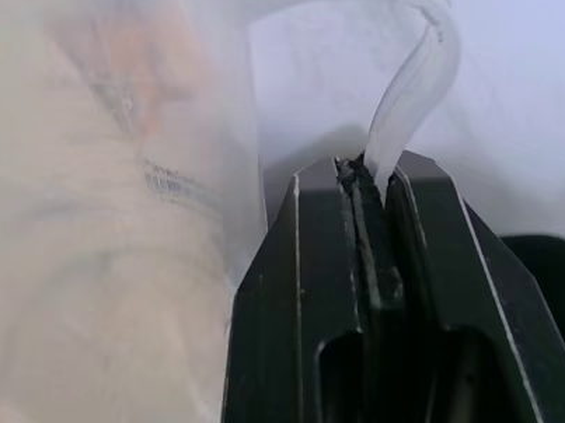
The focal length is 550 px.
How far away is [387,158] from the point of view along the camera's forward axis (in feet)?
0.253

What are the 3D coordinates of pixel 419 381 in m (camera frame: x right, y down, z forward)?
(0.015, 0.019, 0.061)

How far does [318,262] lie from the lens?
0.204ft

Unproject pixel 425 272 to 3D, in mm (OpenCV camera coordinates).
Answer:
(16, 7, 60)

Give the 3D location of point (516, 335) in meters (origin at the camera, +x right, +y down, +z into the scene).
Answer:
(0.024, 0.013, 0.055)

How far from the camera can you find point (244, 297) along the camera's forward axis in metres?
0.061

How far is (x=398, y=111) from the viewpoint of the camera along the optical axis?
80 millimetres

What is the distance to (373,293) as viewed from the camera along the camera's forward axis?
61 mm

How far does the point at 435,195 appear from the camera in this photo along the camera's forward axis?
0.068 m

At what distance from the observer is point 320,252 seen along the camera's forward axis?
0.063 meters

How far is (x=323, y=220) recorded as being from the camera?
67 mm

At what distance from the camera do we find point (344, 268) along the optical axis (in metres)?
0.061
